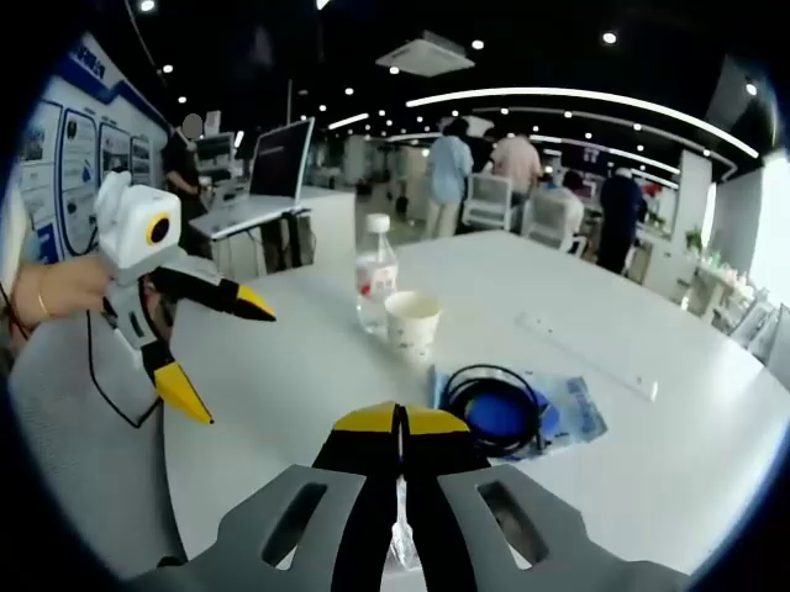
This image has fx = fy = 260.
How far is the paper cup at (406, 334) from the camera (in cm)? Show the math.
True span ≈ 8.7 cm
Endpoints: (402, 357), (415, 292)
Apparent span = √((415 − 402)² + (357 − 292)²) = 66 px
Distance = focal length × true span / apparent span = 260 × 8.7 / 66 = 34.3 cm
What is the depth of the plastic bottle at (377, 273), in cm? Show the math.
True span ≈ 5.6 cm
Endpoints: (356, 273), (396, 273)
Apparent span = 396 − 356 = 40 px
Distance = focal length × true span / apparent span = 260 × 5.6 / 40 = 36.4 cm
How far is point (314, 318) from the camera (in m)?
0.42
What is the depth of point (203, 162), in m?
3.01
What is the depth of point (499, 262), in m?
0.70
